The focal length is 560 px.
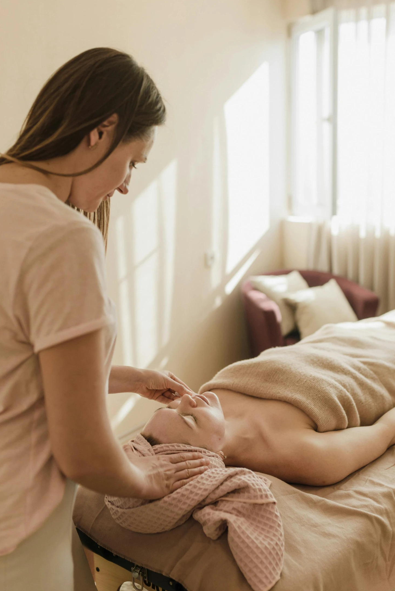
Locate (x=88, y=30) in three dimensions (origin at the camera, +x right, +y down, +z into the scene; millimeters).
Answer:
(-527, -1283, 2731)

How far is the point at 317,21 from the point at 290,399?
3059 millimetres

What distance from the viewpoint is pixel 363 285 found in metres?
3.99

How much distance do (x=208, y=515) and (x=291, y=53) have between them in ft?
12.5

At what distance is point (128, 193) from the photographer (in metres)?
3.14

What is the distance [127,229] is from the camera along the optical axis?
10.1 ft

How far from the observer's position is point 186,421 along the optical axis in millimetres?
1589

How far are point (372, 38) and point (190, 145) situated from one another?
1429mm

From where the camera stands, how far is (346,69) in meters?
3.87

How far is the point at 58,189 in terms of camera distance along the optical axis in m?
0.91

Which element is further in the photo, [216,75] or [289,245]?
[289,245]

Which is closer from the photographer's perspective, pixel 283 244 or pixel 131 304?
pixel 131 304

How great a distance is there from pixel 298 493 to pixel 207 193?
2.49 m

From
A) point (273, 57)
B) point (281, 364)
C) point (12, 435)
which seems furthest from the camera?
point (273, 57)

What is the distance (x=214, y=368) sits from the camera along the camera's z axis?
12.9ft

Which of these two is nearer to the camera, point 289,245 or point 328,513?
point 328,513

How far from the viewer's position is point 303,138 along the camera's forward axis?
4.34m

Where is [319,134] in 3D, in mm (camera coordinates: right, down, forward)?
(897, -1190, 4147)

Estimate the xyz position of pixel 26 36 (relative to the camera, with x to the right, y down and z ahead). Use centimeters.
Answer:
(-74, -113, 245)

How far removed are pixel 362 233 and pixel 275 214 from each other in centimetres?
73

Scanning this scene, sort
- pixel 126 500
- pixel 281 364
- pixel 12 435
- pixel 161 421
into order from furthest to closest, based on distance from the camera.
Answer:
1. pixel 281 364
2. pixel 161 421
3. pixel 126 500
4. pixel 12 435

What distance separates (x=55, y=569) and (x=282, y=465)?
0.76 m

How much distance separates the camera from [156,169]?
10.6ft
